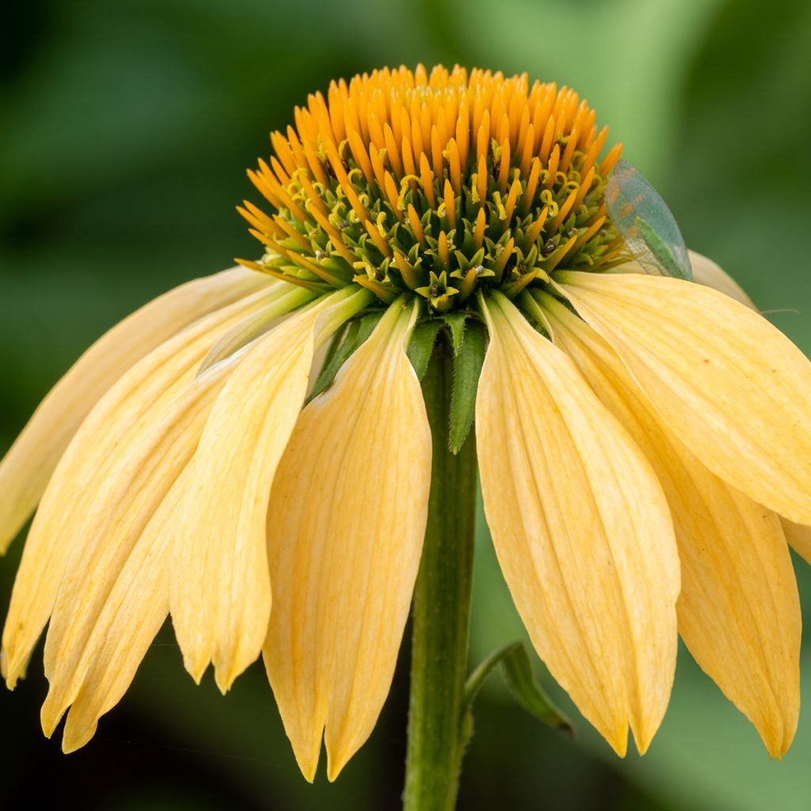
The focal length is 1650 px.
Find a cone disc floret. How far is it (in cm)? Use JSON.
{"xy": [435, 187], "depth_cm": 15.2}
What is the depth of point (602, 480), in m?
0.12
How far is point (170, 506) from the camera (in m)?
0.13
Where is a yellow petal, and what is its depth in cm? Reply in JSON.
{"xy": [348, 547], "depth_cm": 12.4}
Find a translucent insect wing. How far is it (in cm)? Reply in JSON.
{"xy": [646, 223], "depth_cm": 14.1}
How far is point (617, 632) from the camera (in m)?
0.12
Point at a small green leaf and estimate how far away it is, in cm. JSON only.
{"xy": [467, 382], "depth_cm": 13.6}
